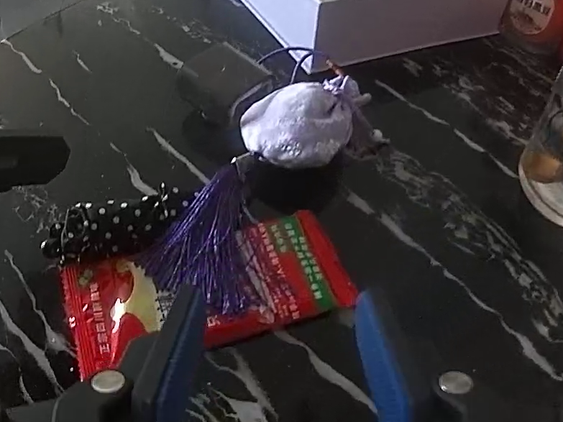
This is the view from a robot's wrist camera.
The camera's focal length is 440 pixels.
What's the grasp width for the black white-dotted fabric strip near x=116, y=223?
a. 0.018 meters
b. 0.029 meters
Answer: b
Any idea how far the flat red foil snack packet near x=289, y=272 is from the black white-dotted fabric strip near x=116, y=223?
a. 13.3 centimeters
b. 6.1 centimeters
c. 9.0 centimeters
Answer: c
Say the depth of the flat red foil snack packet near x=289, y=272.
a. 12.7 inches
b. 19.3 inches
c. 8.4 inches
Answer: c
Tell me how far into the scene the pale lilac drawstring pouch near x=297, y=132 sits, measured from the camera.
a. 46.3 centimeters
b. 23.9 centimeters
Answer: b
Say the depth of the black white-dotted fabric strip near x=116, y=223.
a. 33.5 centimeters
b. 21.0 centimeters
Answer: b
